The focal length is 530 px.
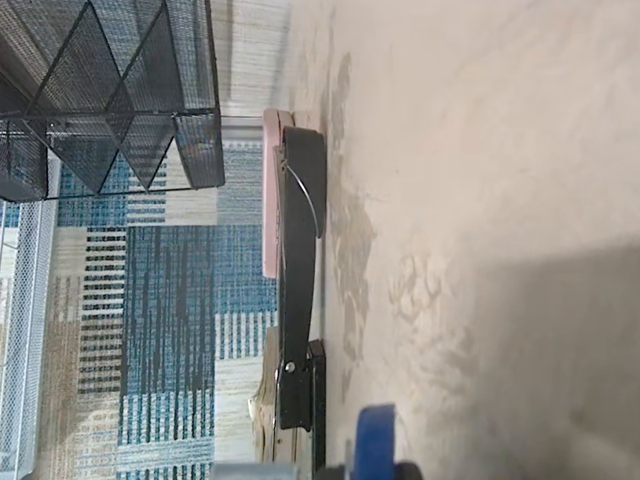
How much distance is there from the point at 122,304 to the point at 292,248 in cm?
64.2

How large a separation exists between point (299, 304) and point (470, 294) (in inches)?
9.20

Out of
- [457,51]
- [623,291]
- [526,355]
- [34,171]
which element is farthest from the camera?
[34,171]

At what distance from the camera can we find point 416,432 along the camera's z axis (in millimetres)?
174

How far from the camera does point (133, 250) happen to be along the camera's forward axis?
920 mm

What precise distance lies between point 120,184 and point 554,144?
3.034ft

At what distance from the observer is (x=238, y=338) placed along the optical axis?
922mm

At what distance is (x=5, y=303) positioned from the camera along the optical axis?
34.79 inches

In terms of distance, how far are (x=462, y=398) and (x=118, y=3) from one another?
543 mm

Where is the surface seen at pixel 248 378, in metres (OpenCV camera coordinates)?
(-0.114, 0.211, 0.916)

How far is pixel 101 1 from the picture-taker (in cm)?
53.7

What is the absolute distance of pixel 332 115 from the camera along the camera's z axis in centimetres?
31.2

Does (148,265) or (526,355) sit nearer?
(526,355)

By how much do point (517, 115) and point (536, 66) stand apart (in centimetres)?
1.0

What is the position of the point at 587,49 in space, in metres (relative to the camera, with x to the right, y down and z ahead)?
(0.043, -0.029, 0.079)

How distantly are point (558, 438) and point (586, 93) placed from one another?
0.057 meters

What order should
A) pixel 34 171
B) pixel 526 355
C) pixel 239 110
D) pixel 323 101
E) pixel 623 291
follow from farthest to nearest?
pixel 239 110, pixel 34 171, pixel 323 101, pixel 526 355, pixel 623 291

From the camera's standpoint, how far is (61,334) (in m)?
0.890

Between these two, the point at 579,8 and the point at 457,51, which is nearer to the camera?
the point at 579,8

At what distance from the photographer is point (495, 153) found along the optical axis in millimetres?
112

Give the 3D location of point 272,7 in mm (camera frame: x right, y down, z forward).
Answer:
(-54, -257, 611)

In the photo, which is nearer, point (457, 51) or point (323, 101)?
point (457, 51)

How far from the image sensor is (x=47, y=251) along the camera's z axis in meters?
0.871
